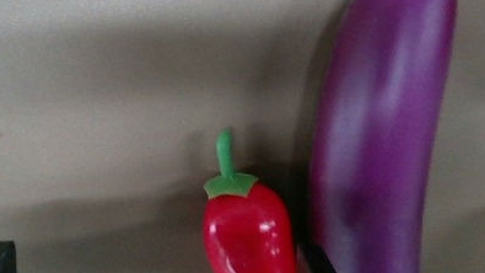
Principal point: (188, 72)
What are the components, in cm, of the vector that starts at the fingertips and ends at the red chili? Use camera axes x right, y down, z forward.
(3.1, -0.5, 0.1)

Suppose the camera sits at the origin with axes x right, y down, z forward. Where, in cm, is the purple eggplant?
(6.2, 0.3, 14.9)

